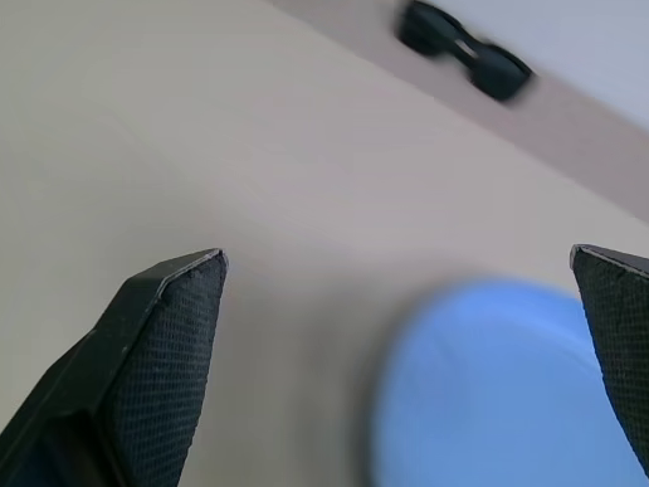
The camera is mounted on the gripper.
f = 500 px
depth from camera for the point at (644, 451)
Roughly is fine. Spell it out. Seventy-four millimetres.
Which one is deeper in the image, the point at (606, 310) or the point at (127, 439)? The point at (606, 310).
Please report the distance between the lens and the point at (632, 302). Roughly is fine. Spell it out. Seventy-seven millimetres.
Given the point at (156, 307) and the point at (209, 268), return the one farther from the camera. The point at (209, 268).
Can you measure the point at (632, 279) to the point at (606, 310)? Roughly is fine. Spell it out. Ten millimetres.
What's the distance from my viewpoint to the point at (632, 279)? Roughly is fine. Spell it out. Seventy-eight millimetres.
